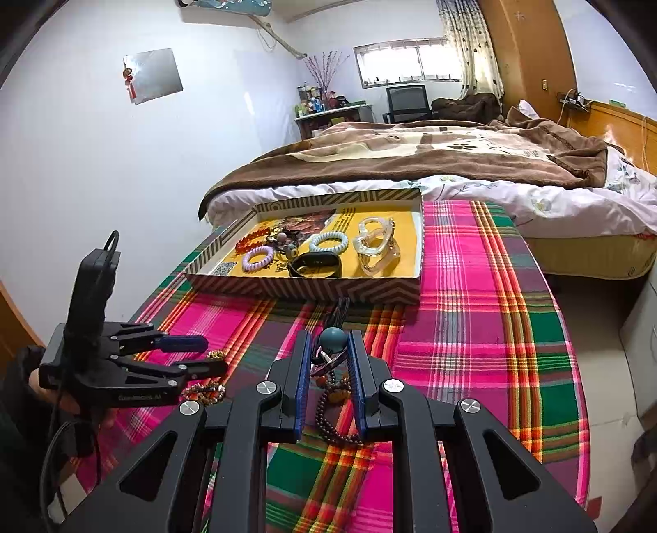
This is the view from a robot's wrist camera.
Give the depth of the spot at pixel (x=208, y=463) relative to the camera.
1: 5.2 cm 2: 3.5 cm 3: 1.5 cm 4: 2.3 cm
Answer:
1
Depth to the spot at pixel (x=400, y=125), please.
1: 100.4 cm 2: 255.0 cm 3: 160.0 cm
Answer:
3
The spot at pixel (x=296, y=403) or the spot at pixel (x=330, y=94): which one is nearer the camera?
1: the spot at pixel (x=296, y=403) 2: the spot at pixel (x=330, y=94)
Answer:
1
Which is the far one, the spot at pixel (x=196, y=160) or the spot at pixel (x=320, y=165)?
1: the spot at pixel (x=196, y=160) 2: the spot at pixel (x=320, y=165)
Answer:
1
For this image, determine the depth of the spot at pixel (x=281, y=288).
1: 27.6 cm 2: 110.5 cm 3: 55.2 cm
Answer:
1
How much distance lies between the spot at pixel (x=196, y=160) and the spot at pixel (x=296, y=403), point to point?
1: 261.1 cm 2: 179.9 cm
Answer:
2
